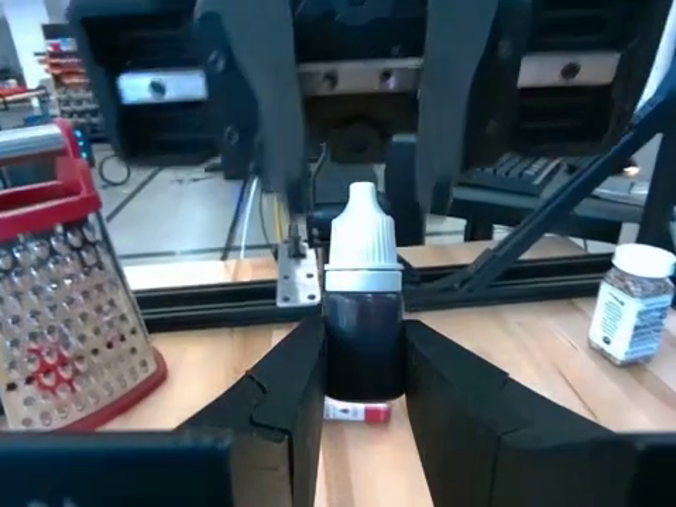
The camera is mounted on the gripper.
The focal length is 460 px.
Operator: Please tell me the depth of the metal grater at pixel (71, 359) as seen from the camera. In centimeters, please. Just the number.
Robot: 37.0
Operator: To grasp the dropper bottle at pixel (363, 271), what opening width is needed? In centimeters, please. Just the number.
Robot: 1.7
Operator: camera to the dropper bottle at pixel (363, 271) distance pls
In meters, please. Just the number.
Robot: 0.098
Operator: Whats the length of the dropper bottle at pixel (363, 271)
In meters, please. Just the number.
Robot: 0.049
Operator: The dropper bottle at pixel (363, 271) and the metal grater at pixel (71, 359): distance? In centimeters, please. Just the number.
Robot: 35.4
